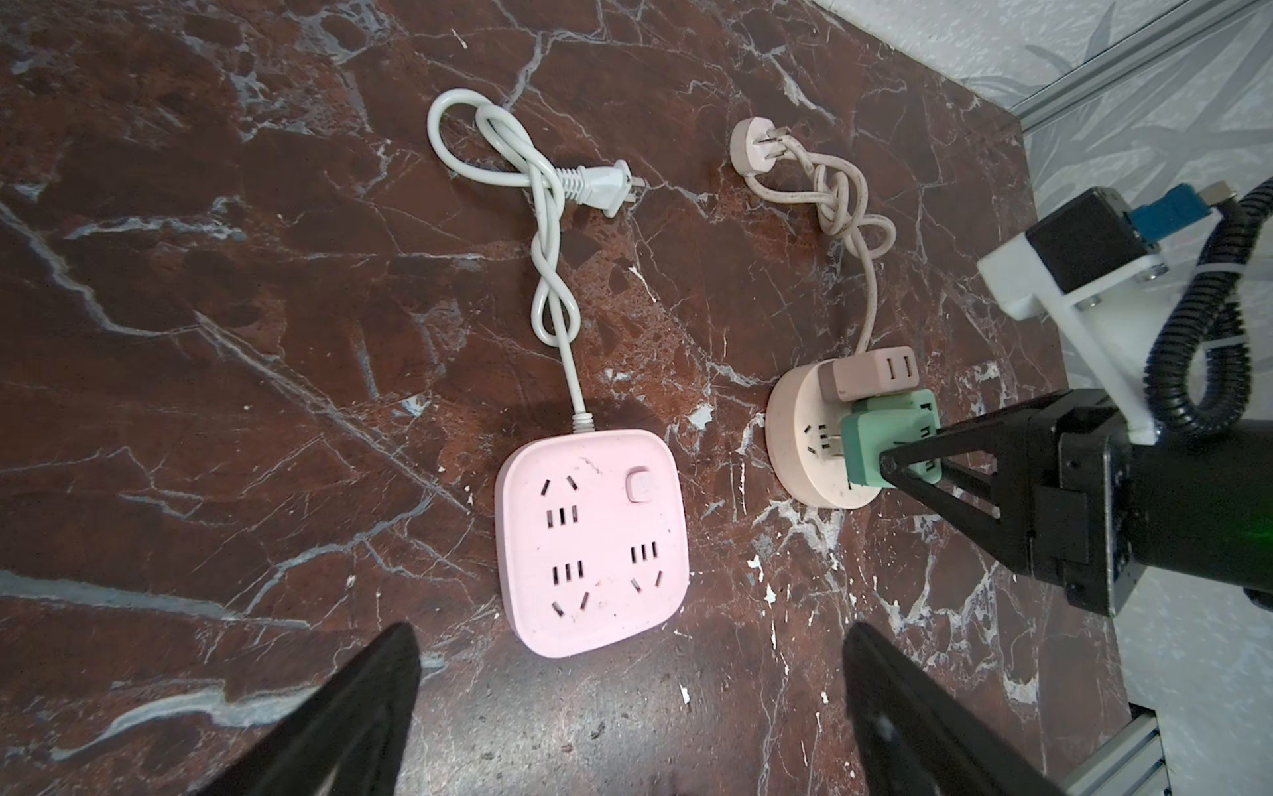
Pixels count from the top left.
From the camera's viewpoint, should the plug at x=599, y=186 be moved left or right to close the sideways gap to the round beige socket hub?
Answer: Right.
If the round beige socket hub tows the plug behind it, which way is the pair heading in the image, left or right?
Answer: Right.
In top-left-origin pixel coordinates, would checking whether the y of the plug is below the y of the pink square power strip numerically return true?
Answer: Yes.
